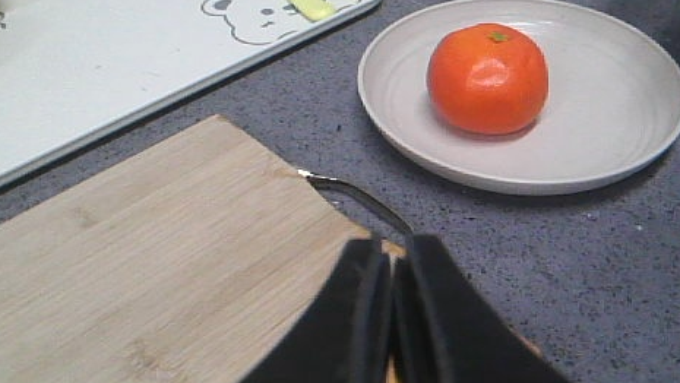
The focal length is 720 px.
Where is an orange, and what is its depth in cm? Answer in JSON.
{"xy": [486, 72], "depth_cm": 40.4}
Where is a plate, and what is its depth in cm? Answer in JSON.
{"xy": [616, 111], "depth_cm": 45.0}
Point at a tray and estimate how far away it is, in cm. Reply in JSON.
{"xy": [113, 24], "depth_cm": 54.6}
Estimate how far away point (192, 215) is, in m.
0.366
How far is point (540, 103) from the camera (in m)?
0.418
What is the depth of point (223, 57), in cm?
50.6
